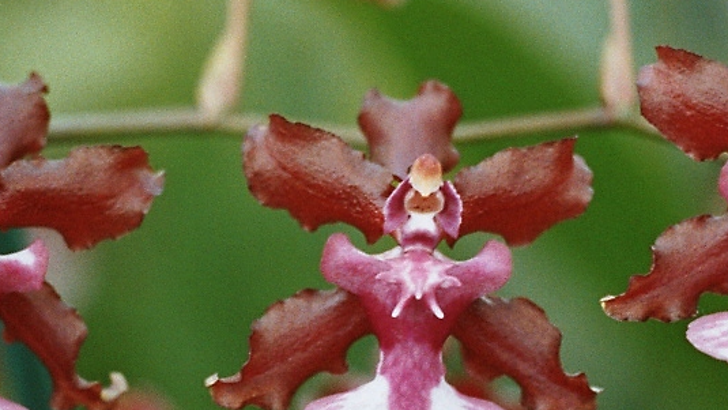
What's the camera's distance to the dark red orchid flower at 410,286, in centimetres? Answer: 20.4 cm
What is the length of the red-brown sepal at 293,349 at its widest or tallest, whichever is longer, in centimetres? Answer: 1.2 cm
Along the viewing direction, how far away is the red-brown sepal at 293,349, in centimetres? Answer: 20.6 cm
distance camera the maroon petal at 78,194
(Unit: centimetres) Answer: 20.6 cm
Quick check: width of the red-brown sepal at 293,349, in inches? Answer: 0.2 in
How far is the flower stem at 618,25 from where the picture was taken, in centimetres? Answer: 23.0 cm
